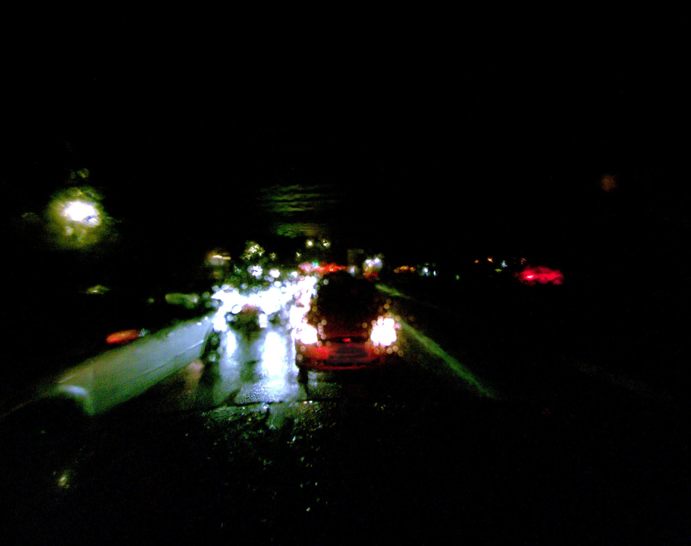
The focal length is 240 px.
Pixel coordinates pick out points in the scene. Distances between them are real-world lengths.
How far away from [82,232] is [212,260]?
10.8 metres

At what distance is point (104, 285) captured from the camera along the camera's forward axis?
12.0 metres

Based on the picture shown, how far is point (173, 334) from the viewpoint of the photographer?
11.2 ft

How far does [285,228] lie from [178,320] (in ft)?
50.9

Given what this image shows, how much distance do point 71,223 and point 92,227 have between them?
0.91 meters

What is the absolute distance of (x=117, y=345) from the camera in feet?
8.82

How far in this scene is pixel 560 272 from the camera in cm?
318

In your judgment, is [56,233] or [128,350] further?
[56,233]

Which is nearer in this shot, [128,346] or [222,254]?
[128,346]

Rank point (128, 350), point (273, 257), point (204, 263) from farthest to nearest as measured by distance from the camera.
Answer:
point (273, 257), point (204, 263), point (128, 350)

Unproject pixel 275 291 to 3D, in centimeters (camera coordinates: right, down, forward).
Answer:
(-275, 61, 939)

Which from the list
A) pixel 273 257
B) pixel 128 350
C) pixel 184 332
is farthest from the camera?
pixel 273 257

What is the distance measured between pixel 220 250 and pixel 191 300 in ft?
72.1

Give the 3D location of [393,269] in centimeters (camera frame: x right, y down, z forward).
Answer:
(1440, -176, 7411)

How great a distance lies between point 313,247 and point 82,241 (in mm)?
69297

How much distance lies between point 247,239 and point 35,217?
1454cm

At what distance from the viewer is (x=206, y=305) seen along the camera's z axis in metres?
4.43

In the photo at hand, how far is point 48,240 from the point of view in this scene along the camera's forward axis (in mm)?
9776

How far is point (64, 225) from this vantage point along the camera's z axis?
10307 mm

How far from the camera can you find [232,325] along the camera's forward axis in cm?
793

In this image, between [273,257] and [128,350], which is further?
[273,257]

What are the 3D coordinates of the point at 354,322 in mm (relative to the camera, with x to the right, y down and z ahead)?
(127, 779, 4069)

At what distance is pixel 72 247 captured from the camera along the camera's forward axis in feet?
35.0
